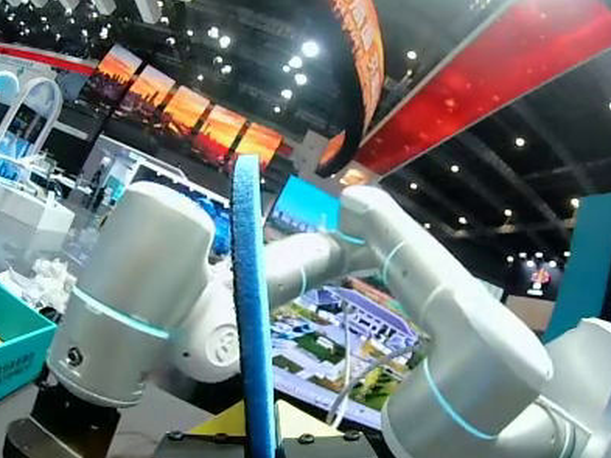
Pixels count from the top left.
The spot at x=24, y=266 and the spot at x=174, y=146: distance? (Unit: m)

4.36m

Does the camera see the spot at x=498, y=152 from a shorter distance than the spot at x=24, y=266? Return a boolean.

False

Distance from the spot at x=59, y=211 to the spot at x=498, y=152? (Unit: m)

7.70m

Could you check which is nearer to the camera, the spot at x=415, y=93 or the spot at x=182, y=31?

The spot at x=415, y=93

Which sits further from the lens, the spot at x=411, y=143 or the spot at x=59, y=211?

The spot at x=411, y=143

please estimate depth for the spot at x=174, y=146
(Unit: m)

6.45m

